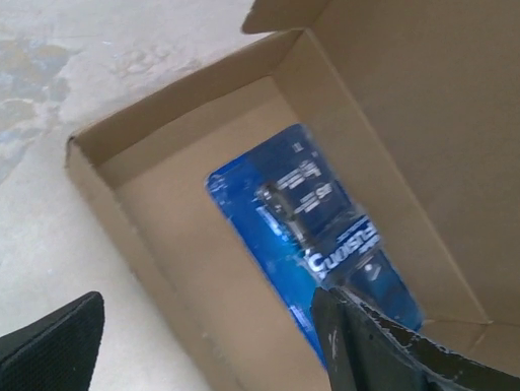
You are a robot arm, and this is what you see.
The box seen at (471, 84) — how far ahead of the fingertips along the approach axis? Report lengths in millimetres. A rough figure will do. 129 millimetres
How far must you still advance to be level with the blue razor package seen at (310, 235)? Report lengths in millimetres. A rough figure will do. 137 millimetres
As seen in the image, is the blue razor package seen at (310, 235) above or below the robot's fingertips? above
